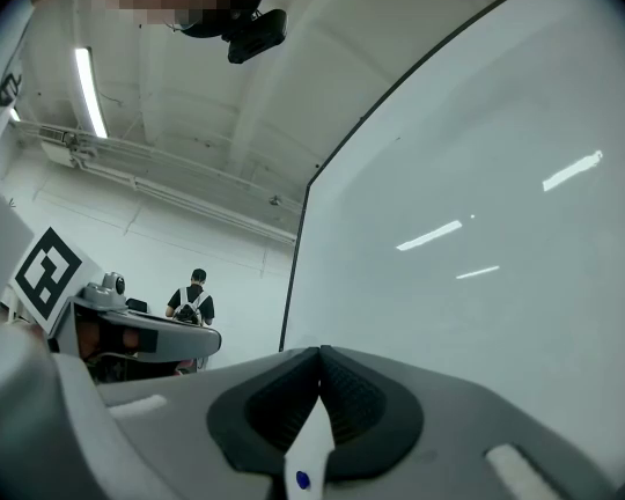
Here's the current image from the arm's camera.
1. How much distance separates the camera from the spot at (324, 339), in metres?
The spot at (324, 339) sits about 0.215 m away.
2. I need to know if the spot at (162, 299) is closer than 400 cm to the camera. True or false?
true
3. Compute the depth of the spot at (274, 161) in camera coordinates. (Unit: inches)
112.3 in, roughly.
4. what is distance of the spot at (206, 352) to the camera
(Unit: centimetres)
Roughly 12.7 cm.
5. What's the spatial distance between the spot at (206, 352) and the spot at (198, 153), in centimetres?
~372.4 cm
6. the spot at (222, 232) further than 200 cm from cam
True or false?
true
